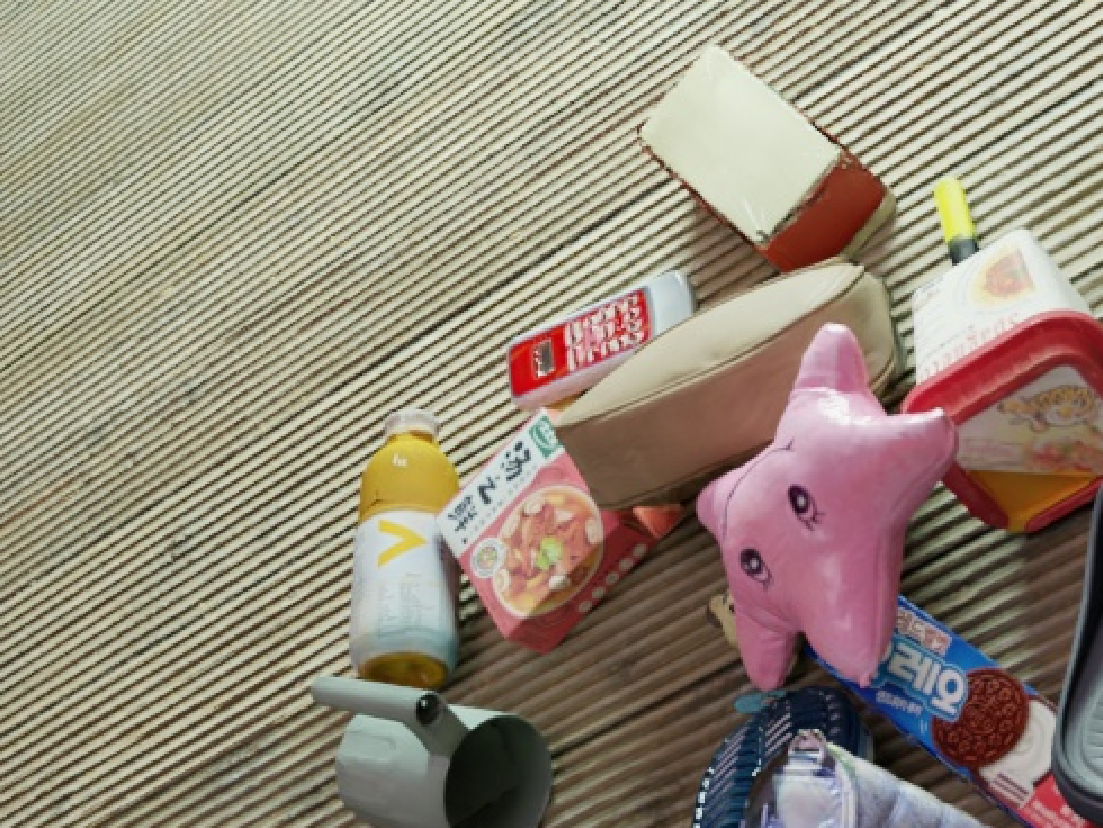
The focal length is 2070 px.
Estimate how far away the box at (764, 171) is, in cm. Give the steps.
Endpoints: (676, 82), (862, 245)
Physical span ≈ 15.3 cm
Apparent span = √((862 − 676)² + (245 − 82)²) = 247 px
Depth = focal length × physical span ÷ apparent span = 2070 × 15.3 ÷ 247 = 128.2 cm
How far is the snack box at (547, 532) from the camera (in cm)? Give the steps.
Endpoints: (672, 504), (528, 649)
Physical span ≈ 12.5 cm
Apparent span = √((672 − 528)² + (649 − 504)²) = 204 px
Depth = focal length × physical span ÷ apparent span = 2070 × 12.5 ÷ 204 = 126.8 cm
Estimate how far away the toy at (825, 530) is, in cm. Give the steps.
Endpoints: (943, 411), (748, 678)
Physical span ≈ 16.6 cm
Apparent span = √((943 − 748)² + (678 − 411)²) = 331 px
Depth = focal length × physical span ÷ apparent span = 2070 × 16.6 ÷ 331 = 103.8 cm
